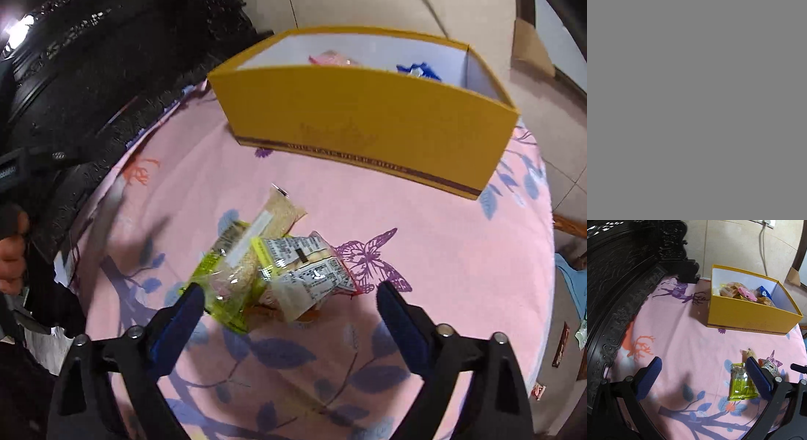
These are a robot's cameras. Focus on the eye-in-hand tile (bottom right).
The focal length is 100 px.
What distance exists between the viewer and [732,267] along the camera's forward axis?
346 millimetres

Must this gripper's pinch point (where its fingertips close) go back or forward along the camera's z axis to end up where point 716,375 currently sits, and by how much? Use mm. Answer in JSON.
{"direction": "forward", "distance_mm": 109}

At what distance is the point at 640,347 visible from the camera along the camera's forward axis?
0.256 meters

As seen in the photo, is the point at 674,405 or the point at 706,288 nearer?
the point at 674,405

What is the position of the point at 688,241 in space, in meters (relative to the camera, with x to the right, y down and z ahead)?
(-0.050, -0.413, 0.359)

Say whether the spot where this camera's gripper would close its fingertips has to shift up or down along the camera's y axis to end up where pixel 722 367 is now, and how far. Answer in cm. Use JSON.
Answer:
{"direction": "down", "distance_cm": 6.4}

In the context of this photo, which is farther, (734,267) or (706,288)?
(706,288)

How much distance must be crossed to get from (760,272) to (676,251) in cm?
42.4

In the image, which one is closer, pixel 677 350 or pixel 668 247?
pixel 677 350

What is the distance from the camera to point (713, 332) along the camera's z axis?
1.026ft

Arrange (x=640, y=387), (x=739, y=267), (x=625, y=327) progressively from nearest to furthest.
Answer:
1. (x=640, y=387)
2. (x=625, y=327)
3. (x=739, y=267)

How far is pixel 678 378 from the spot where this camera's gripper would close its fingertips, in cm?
14.6

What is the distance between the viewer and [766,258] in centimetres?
33.2

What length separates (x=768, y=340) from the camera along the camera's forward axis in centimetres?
29.6

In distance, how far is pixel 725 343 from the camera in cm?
29.1

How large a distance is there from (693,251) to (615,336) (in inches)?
18.88

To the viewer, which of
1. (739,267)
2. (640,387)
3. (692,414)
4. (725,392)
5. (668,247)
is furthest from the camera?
(739,267)

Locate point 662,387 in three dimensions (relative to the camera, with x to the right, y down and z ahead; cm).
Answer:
(-8.7, 14.1, 21.6)

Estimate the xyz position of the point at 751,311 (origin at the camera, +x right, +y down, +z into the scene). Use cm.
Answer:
(13.9, -4.7, 23.8)

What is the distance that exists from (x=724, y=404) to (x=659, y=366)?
0.645ft

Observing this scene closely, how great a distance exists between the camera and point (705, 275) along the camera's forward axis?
50.4 centimetres

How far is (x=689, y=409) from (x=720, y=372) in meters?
0.122

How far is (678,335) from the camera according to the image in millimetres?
305

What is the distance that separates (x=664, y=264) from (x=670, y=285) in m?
0.109

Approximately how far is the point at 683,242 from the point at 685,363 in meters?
0.442

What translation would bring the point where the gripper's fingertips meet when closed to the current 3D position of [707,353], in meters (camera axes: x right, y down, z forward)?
(0.019, 0.032, 0.144)

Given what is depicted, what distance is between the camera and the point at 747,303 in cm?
22.0
